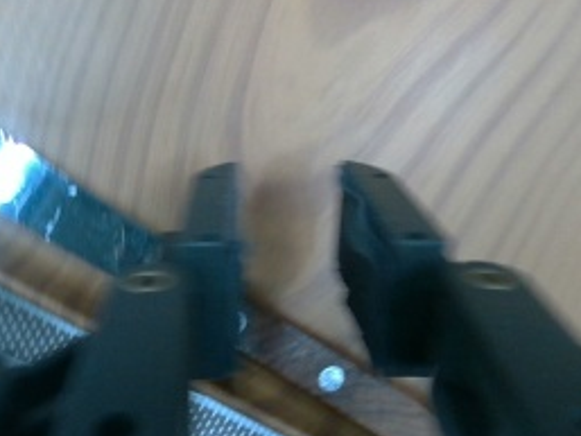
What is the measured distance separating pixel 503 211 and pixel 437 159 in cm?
2.4

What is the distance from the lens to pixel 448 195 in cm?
13.4

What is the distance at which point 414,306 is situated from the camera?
8.3 centimetres

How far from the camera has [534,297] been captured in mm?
75

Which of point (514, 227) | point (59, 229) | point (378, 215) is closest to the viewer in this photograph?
point (378, 215)

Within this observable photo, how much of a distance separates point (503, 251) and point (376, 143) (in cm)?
4.7

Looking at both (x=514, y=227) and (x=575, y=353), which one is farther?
(x=514, y=227)

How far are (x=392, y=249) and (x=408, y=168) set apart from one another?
0.057 meters

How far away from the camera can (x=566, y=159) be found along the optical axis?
0.141 m

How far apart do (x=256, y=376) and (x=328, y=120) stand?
6.8 centimetres

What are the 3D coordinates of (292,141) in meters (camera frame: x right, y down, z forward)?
(0.000, -0.019, 0.125)

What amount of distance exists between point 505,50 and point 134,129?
0.328 ft

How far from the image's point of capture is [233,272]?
8.0cm

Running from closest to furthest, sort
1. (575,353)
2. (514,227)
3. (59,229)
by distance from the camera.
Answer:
1. (575,353)
2. (59,229)
3. (514,227)

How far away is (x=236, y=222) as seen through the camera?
8.4cm

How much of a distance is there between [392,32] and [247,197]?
0.057 meters

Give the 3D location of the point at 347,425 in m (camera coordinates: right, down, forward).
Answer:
(0.015, 0.054, 0.129)

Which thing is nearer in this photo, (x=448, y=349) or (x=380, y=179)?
(x=448, y=349)

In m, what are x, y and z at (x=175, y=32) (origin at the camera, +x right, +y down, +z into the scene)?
(-0.028, -0.045, 0.118)

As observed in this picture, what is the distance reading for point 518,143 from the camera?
5.43 inches

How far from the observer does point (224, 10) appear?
0.120 metres

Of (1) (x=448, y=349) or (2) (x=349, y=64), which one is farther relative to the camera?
(2) (x=349, y=64)

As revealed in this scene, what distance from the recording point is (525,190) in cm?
13.9
